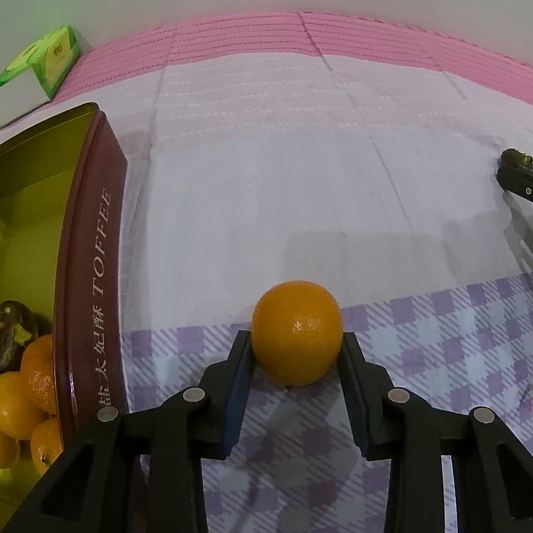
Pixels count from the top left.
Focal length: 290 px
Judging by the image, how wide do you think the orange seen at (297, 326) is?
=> ~1.3in.
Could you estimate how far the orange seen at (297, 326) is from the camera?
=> ~3.8in.
